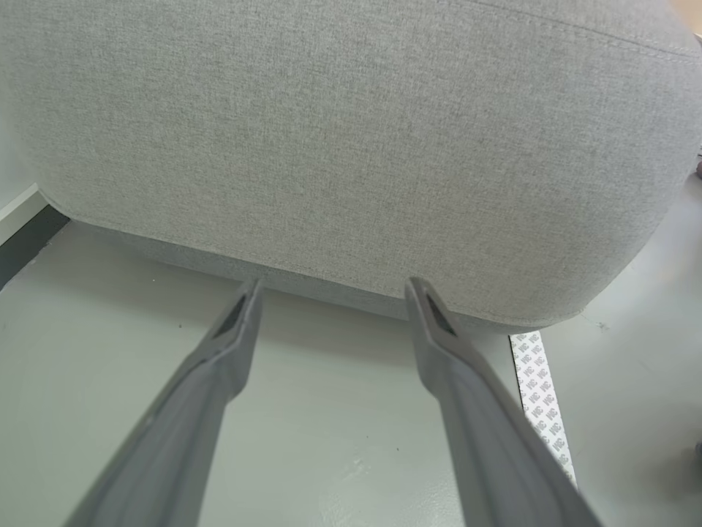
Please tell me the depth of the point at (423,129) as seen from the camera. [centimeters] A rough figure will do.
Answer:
Around 22 cm.
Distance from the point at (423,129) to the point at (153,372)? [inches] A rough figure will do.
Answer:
It's about 12 in.
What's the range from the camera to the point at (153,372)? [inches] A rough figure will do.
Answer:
Estimated at 13 in.
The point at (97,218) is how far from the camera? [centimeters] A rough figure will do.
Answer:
Maybe 30 cm.
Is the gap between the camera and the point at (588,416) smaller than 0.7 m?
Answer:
Yes.
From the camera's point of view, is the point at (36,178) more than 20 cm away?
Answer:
Yes.
